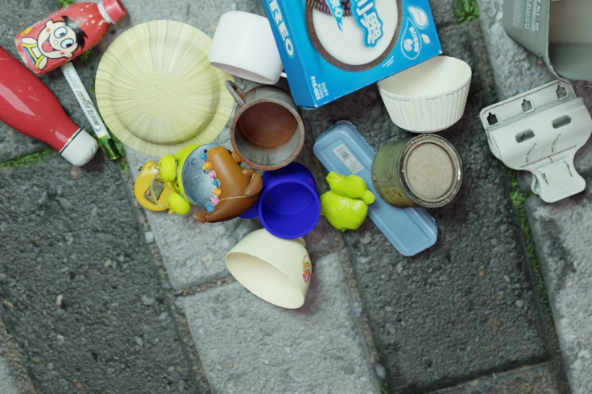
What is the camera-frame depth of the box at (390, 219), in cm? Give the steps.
Edges: (326, 130), (427, 248)
Physical size parallel to the image plane ≈ 21.0 cm
Apparent size = √((427 − 326)² + (248 − 130)²) = 155 px
Focal length ≈ 740 px
Depth = focal length × physical size ÷ apparent size = 740 × 21.0 ÷ 155 = 100.3 cm
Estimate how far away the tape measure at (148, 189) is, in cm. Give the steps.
Edges: (152, 160), (152, 211)
Physical size parallel to the image plane ≈ 6.8 cm
Apparent size = 211 − 160 = 51 px
Depth = focal length × physical size ÷ apparent size = 740 × 6.8 ÷ 51 = 98.7 cm
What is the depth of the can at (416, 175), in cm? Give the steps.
Edges: (370, 170), (462, 170)
Physical size parallel to the image plane ≈ 11.4 cm
Apparent size = 462 − 370 = 92 px
Depth = focal length × physical size ÷ apparent size = 740 × 11.4 ÷ 92 = 91.7 cm
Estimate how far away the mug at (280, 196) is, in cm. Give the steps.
Edges: (306, 167), (270, 233)
Physical size parallel to the image plane ≈ 9.8 cm
Apparent size = √((306 − 270)² + (233 − 167)²) = 75 px
Depth = focal length × physical size ÷ apparent size = 740 × 9.8 ÷ 75 = 96.7 cm
